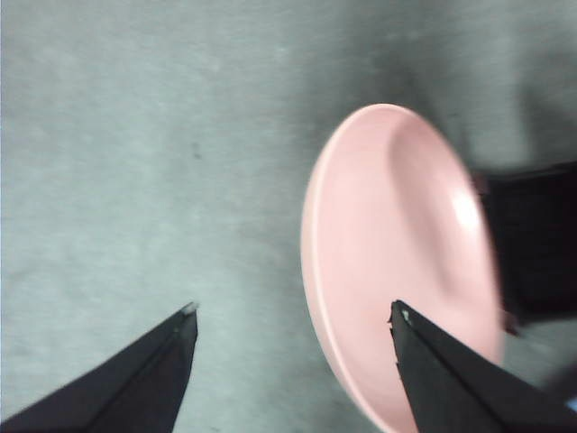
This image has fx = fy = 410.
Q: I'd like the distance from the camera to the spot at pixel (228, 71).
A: approx. 39.0 centimetres
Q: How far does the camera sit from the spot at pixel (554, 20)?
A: approx. 33.9 centimetres
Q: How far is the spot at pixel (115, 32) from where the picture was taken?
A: approx. 41.9 centimetres
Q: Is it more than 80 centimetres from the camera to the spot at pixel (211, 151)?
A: no
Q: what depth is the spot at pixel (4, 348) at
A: approx. 40.7 centimetres
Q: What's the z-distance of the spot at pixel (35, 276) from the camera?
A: approx. 40.8 centimetres
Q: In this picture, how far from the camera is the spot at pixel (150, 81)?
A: approx. 40.5 centimetres
